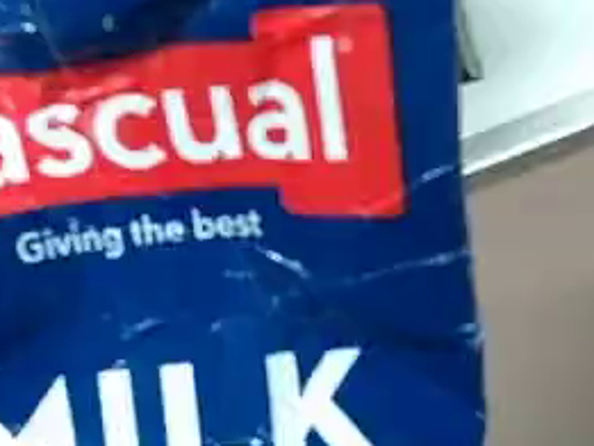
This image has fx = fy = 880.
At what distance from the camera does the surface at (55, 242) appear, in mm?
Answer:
It's 83 millimeters away.
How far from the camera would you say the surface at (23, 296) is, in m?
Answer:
Depth: 0.085 meters.
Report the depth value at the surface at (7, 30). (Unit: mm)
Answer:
Roughly 74 millimeters.
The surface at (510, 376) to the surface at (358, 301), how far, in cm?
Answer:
Straight line: 29.1 centimeters.
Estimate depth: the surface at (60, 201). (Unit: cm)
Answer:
Maybe 8.1 centimeters.
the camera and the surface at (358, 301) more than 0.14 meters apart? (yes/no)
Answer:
no
